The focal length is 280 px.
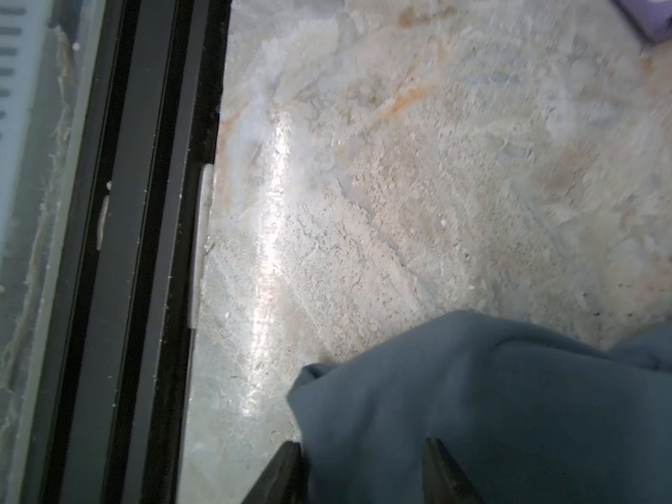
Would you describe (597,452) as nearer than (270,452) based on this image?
Yes

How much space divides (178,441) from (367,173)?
0.492ft

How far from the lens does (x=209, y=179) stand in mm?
139

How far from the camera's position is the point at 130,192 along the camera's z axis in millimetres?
141

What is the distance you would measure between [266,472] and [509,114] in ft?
0.512

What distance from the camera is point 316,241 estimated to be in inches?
5.18

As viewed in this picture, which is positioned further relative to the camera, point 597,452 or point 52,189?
point 52,189

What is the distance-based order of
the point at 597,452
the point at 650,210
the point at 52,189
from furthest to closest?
1. the point at 52,189
2. the point at 650,210
3. the point at 597,452

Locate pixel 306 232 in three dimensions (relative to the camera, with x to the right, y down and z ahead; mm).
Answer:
(-13, -8, 132)

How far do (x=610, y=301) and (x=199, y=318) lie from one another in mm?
189

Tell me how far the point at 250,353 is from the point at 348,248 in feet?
0.209

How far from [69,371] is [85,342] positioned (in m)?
0.014

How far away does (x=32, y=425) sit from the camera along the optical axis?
0.143 m

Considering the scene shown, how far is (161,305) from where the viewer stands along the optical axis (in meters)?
0.137

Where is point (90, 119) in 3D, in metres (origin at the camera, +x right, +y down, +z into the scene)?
(-0.115, -0.059, 0.142)

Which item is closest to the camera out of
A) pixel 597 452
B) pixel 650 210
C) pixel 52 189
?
pixel 597 452

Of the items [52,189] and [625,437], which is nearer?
[625,437]

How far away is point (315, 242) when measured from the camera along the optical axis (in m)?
0.132

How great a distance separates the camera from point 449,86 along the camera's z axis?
0.126m

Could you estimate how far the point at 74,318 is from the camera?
0.142 metres

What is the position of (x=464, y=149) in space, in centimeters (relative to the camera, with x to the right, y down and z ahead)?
(5.9, -4.4, 12.5)

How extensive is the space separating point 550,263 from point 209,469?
0.584ft

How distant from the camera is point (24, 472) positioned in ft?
0.467
